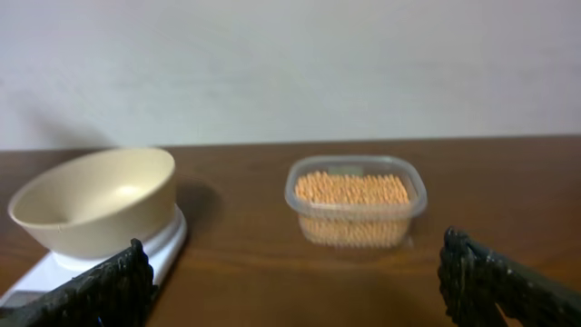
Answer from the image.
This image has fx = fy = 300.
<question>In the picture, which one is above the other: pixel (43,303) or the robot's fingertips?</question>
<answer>the robot's fingertips</answer>
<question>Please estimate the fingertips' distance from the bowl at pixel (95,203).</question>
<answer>39.8 centimeters</answer>
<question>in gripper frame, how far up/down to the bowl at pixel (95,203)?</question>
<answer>14.5 centimeters down</answer>
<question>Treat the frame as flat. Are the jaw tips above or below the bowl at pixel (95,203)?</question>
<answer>below</answer>
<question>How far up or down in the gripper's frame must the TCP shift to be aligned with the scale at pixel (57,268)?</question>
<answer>17.3 centimeters down</answer>
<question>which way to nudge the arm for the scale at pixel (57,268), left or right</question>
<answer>left</answer>
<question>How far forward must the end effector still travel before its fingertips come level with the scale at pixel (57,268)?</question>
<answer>17.3 centimeters</answer>
